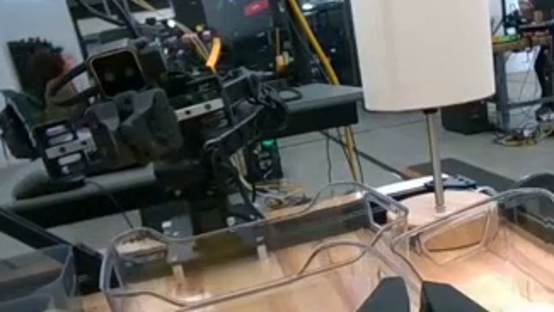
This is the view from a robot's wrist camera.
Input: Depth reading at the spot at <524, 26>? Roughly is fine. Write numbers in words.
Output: One hundred fifty-two inches
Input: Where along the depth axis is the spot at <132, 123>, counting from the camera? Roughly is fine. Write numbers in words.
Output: Twenty inches
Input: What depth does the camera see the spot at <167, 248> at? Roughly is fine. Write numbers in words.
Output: Twenty-seven inches
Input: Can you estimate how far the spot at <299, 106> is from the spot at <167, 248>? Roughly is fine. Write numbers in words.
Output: Seventeen inches
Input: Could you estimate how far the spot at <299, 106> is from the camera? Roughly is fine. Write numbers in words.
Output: Forty-one inches
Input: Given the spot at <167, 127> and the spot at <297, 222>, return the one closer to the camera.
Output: The spot at <167, 127>
